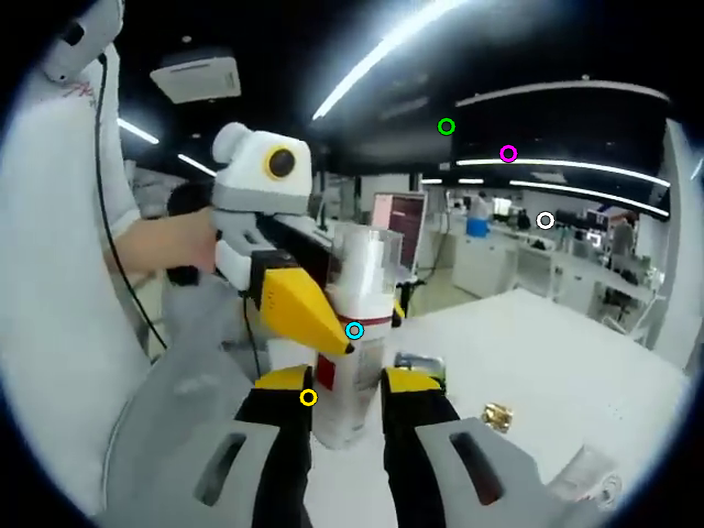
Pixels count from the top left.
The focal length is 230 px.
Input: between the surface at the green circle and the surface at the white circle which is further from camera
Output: the surface at the white circle
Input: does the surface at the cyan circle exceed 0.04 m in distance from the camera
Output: yes
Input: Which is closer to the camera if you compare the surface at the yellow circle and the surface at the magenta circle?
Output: the surface at the yellow circle
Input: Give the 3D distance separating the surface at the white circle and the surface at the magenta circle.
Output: 1.63 m
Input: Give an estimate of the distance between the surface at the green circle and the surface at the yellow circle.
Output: 0.55 m
